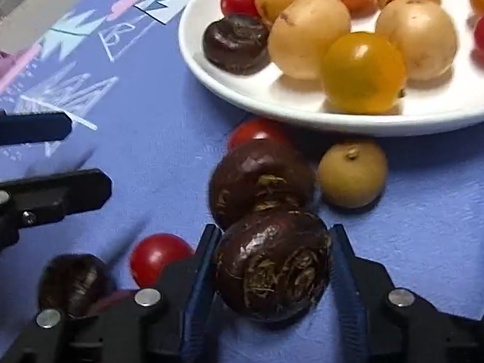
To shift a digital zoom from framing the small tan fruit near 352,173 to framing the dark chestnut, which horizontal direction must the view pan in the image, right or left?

left

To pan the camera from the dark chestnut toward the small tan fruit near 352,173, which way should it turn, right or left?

right

